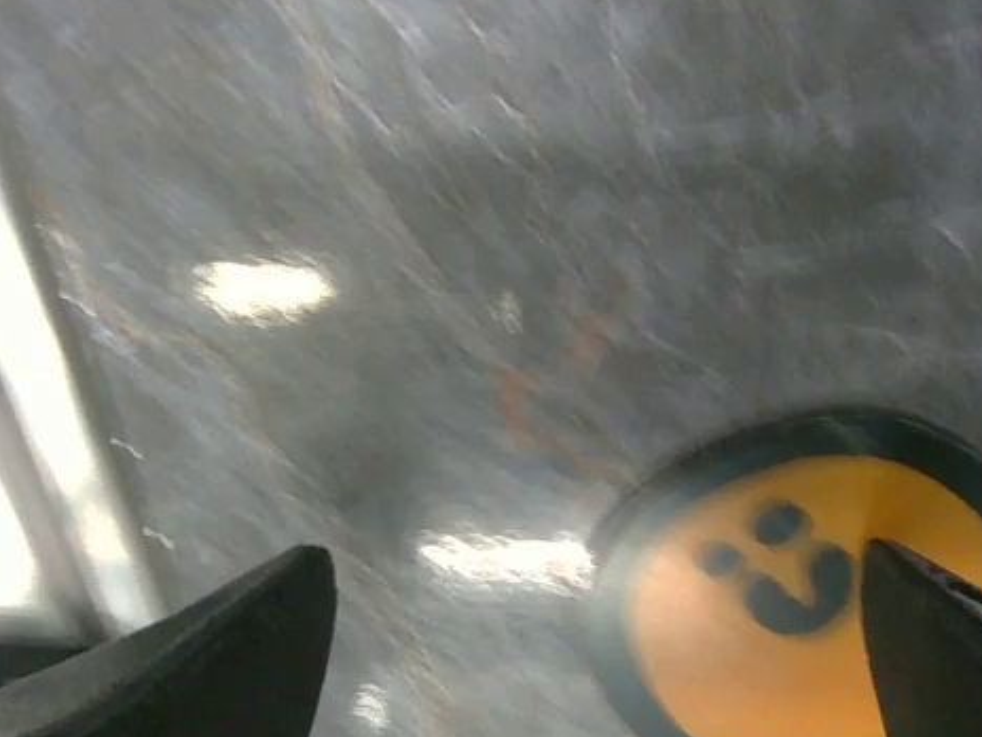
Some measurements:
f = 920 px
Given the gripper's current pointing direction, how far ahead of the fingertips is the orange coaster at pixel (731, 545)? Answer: That'd be 0.5 centimetres.
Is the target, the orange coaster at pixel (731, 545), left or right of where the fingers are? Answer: Right!
